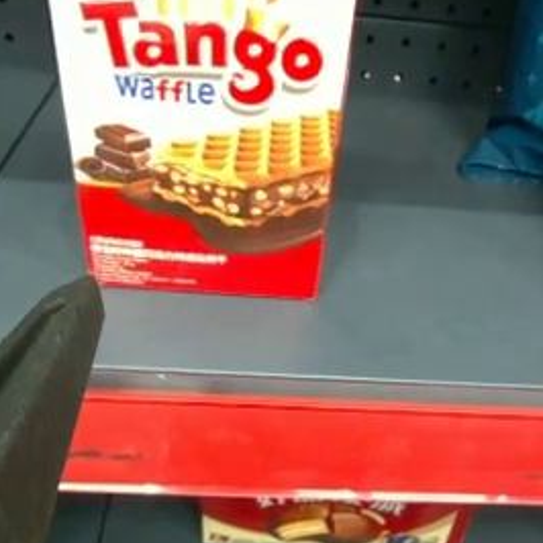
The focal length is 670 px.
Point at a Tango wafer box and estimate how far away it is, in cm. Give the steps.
Location: (209, 129)
Edges: (68, 127), (341, 127)
Apparent span = 341 - 68 = 273 px
True span ≈ 11.0 cm
Distance from the camera = focal length · true span / apparent span = 670 · 11.0 / 273 = 27.0 cm
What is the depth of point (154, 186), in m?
0.284
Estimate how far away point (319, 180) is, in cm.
27.9
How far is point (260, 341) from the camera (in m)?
0.291
